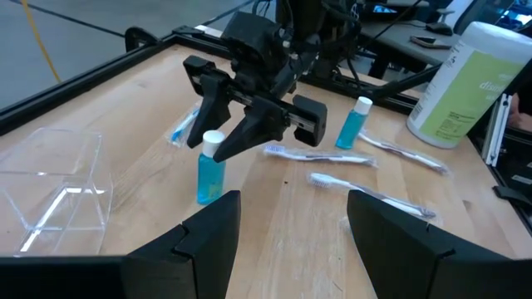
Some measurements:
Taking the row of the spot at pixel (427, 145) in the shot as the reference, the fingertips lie below it.
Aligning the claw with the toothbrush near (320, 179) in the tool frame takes 0.062 meters to the right and 0.109 meters down.
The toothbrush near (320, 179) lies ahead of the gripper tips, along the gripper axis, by 0.244 meters.
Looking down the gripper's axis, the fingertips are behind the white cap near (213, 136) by 0.160 meters.
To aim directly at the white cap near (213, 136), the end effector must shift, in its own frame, down.
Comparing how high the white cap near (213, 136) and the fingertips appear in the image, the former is higher.
